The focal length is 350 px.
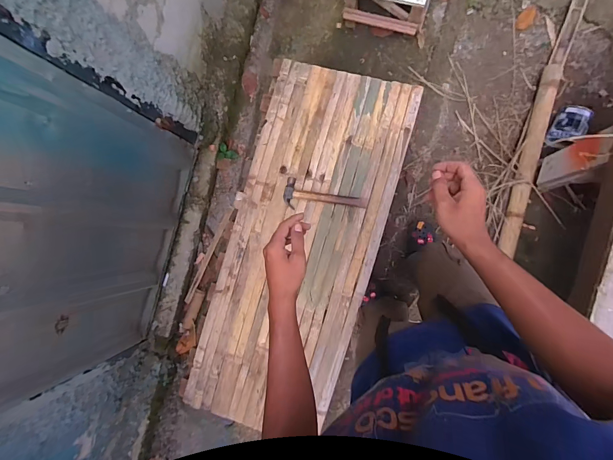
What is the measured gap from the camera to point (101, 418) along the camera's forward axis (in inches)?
51.92

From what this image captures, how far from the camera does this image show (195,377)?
1.087m

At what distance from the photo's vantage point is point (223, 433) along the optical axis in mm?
1597

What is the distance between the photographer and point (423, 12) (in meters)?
1.310

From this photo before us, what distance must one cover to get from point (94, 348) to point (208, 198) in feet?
2.319

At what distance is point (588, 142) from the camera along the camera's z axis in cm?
104.7

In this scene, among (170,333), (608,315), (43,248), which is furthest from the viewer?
(170,333)

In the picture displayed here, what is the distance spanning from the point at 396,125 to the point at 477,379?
833mm

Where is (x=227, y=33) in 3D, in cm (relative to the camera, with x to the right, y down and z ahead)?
(-33.2, -82.0, 144.6)

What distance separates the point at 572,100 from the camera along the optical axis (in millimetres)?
1294

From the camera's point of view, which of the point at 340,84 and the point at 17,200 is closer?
the point at 17,200

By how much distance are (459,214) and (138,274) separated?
1150 mm

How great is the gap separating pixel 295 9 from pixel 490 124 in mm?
942

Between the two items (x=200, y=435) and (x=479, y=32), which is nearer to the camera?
(x=479, y=32)

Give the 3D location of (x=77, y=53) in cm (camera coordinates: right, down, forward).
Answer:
(-55.2, -42.7, 83.6)

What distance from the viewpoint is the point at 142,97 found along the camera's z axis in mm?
1084

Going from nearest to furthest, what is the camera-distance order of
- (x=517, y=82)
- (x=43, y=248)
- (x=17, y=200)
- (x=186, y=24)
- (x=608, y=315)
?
(x=608, y=315)
(x=17, y=200)
(x=43, y=248)
(x=186, y=24)
(x=517, y=82)

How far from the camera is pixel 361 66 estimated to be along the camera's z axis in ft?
4.776

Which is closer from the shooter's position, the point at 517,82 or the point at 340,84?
the point at 340,84

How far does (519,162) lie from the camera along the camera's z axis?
4.249 feet

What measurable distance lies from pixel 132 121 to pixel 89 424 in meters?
1.091

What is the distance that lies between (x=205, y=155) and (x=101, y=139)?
0.531 m

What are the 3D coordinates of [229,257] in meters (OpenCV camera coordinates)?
(-0.239, 0.086, 1.074)
